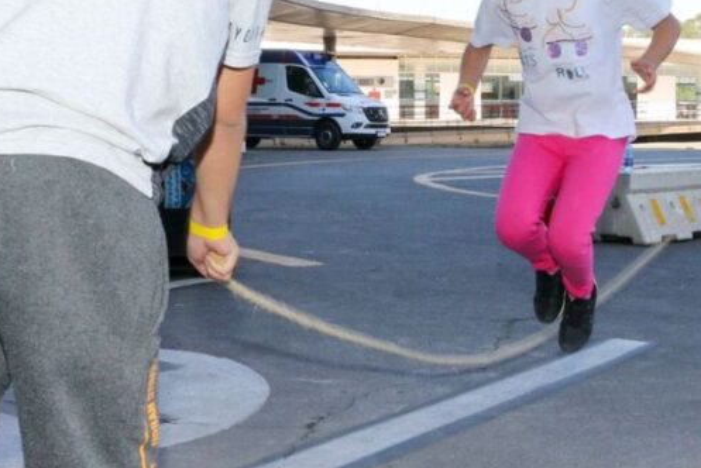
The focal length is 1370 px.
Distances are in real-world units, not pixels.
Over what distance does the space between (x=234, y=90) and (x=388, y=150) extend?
92.5 ft

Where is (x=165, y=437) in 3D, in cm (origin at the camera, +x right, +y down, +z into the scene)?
(-62, 69, 471)

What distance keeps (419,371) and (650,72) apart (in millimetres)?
1589

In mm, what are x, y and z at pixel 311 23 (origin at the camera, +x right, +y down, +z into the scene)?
(-1251, -6681, 43236)

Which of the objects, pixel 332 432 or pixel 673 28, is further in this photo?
pixel 673 28

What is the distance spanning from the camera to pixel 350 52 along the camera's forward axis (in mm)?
64256

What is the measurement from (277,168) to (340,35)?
32.2 m

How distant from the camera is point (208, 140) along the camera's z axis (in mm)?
2320

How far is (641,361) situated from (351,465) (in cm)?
212

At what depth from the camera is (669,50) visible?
225 inches

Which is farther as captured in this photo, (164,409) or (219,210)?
(164,409)

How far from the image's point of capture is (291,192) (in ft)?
52.5

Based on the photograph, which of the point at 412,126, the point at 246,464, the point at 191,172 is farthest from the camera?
the point at 412,126

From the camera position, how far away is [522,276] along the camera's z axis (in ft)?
29.5

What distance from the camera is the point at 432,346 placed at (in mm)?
6470

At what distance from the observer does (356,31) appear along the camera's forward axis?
1917 inches

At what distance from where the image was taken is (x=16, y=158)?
6.27ft

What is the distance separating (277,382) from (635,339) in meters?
1.96

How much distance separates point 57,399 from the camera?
6.35ft

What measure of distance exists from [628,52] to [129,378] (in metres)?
58.3

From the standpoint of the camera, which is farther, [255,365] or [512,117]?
[512,117]

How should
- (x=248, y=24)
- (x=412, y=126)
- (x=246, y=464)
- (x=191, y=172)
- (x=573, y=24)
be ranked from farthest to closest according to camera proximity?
(x=412, y=126) > (x=191, y=172) > (x=573, y=24) > (x=246, y=464) > (x=248, y=24)

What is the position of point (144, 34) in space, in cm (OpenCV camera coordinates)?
(-30, -29, 200)
